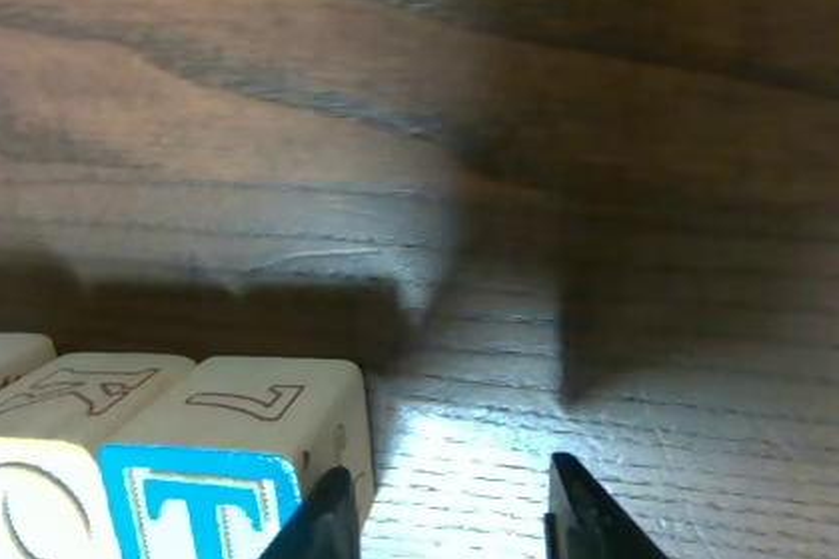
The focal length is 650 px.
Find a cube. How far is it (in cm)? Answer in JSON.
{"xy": [222, 454], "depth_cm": 8.7}
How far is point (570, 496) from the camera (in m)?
0.080
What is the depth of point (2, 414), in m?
0.098
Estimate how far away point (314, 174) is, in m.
0.103
